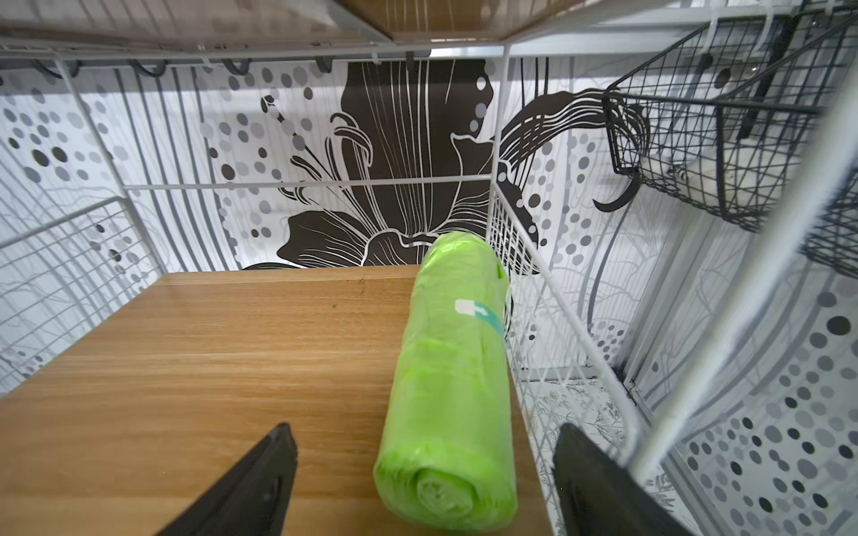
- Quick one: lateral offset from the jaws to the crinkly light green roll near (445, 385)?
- right: 0.7 centimeters
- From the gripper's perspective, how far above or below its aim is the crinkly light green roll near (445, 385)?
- up: 0.6 centimeters
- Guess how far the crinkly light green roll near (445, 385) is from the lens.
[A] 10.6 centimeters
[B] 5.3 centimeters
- A
